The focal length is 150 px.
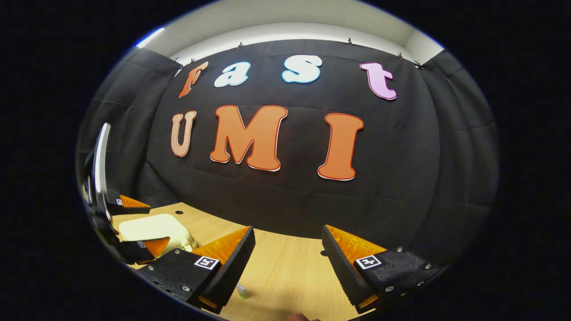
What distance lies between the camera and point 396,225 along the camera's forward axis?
0.527m

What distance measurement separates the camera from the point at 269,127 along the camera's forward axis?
0.585 meters

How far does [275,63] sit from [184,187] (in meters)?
0.973

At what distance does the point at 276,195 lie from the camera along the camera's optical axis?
624mm

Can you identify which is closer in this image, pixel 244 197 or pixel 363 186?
pixel 363 186

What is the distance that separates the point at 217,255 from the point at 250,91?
2.383 ft

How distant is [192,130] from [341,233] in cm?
86.6

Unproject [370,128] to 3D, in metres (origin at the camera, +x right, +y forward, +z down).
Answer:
(0.356, 0.529, -0.179)

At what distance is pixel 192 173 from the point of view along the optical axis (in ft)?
2.289

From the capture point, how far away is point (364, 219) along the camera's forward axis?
57.1 centimetres

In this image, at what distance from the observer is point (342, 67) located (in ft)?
1.668

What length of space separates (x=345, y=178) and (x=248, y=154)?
430 millimetres

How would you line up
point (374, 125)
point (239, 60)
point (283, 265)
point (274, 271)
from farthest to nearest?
point (239, 60) → point (374, 125) → point (283, 265) → point (274, 271)

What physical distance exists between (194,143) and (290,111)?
1.802 ft

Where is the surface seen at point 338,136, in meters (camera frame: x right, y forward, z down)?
(0.207, 0.553, -0.132)

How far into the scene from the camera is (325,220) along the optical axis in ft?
1.989

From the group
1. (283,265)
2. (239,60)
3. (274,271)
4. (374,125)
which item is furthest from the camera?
(239,60)

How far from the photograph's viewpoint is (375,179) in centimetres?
54.5

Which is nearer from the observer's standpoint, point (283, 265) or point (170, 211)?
point (283, 265)

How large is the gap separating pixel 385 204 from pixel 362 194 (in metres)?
0.150

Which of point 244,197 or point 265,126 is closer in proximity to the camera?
point 265,126

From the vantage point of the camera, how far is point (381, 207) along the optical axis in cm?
54.8

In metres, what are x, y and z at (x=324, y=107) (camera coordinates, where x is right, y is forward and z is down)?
(0.155, 0.549, -0.277)
